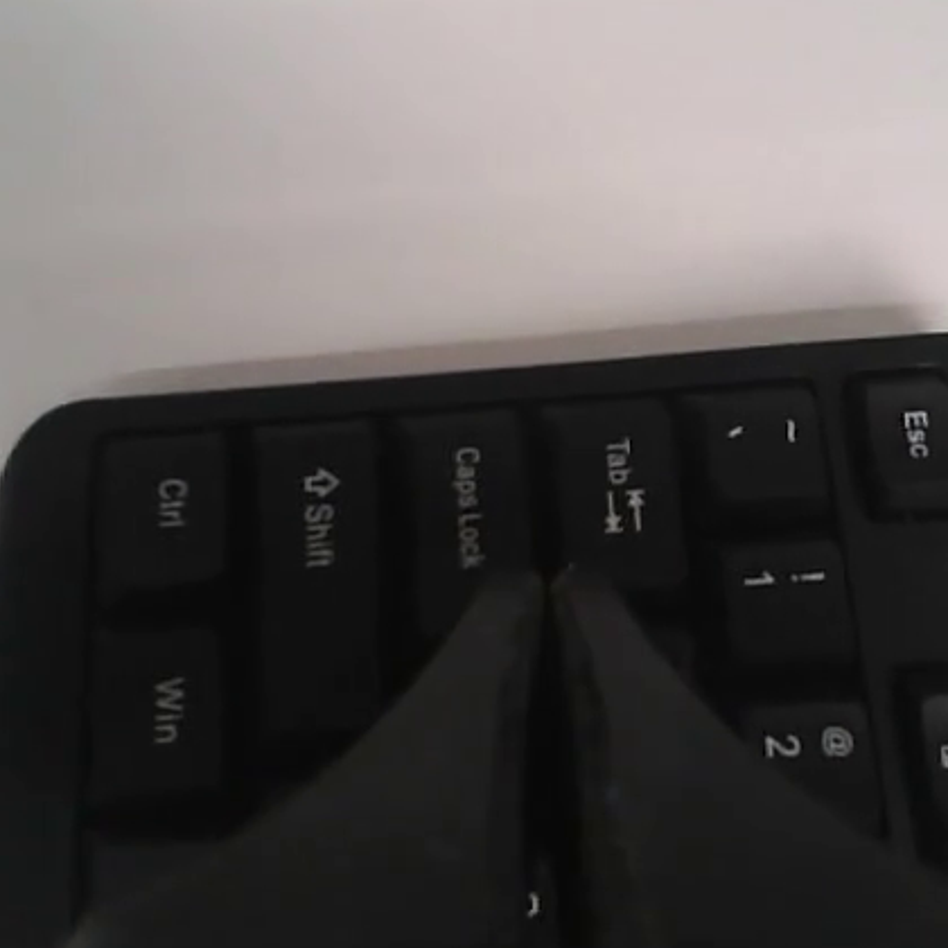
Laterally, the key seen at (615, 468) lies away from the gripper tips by 9 millimeters to the right.
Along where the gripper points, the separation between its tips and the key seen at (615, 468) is 25 millimeters.
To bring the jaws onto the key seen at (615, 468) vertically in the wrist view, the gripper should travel 17 millimeters up.
